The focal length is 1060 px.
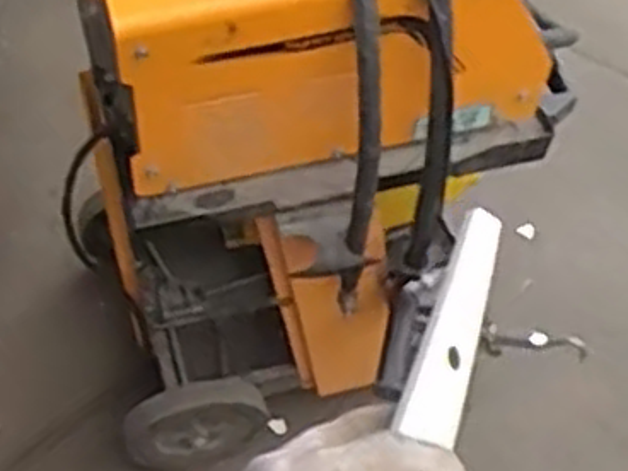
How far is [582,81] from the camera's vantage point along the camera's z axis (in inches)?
74.74

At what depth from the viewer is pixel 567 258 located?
1754 mm

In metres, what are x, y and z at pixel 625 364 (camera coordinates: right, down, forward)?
(0.447, 0.184, 1.662)

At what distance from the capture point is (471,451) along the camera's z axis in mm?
1559

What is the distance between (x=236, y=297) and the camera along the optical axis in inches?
50.78

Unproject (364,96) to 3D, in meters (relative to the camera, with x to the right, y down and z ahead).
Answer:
(0.041, -0.120, 0.923)

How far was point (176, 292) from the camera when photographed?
4.210 feet

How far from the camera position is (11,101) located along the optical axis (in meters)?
1.472

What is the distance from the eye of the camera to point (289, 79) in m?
0.967

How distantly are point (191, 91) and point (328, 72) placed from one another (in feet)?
0.417

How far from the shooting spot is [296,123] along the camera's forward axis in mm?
1018

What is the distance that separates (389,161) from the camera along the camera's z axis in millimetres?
1082

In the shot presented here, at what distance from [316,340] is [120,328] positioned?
38.5 centimetres

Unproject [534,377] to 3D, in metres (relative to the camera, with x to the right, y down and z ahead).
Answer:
(0.313, 0.203, 1.627)

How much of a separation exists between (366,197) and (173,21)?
0.275 m

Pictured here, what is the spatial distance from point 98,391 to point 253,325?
1.082ft
